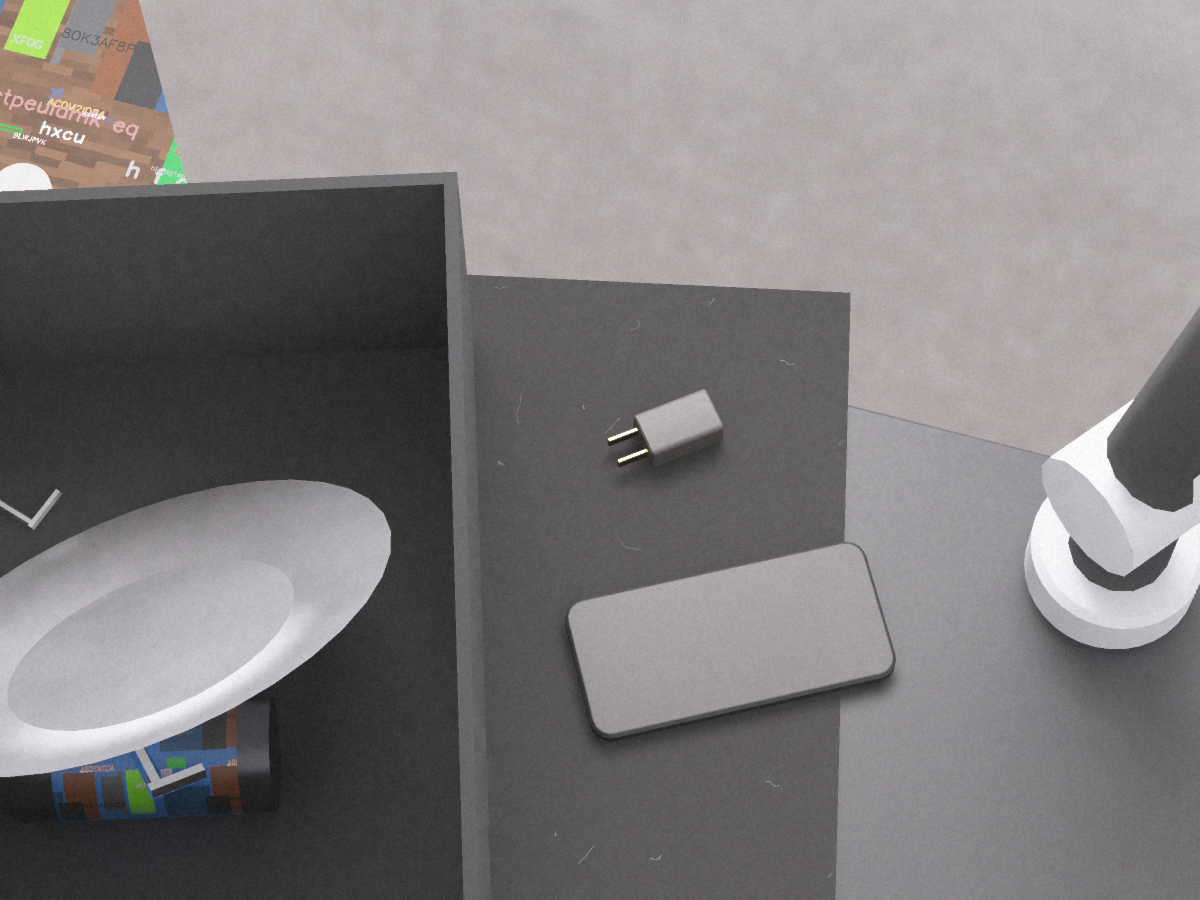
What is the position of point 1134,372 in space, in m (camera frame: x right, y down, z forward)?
(0.361, -0.052, 2.048)

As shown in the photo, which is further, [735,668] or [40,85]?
[40,85]

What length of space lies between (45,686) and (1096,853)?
1.649 ft

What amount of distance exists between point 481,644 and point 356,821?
10.4 centimetres

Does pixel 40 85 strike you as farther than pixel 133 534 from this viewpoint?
Yes

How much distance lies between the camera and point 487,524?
4.978 feet

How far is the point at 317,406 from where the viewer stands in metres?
1.54

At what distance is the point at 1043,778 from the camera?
1461mm

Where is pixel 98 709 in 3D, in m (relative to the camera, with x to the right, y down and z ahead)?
(-0.226, 0.117, 1.367)

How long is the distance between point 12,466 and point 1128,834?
582 millimetres

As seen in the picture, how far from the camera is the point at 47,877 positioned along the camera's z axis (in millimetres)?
1439

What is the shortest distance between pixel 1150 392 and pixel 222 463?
1.598 ft

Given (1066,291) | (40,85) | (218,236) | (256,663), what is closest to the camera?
(256,663)

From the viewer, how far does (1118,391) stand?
2.08 meters

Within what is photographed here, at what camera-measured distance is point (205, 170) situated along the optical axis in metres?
2.17

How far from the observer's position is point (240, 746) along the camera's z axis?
4.621ft

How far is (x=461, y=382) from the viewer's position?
1.36 metres
